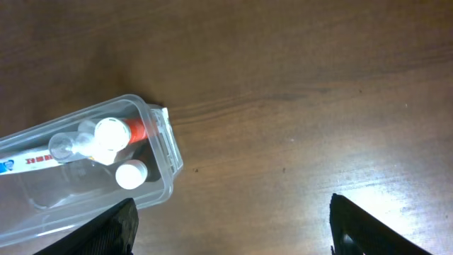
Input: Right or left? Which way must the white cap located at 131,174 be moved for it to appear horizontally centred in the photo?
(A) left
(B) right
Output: B
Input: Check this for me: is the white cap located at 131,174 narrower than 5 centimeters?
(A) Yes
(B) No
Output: A
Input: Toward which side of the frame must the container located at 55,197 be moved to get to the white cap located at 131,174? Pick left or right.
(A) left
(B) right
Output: B
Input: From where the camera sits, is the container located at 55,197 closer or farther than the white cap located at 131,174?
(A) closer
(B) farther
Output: B
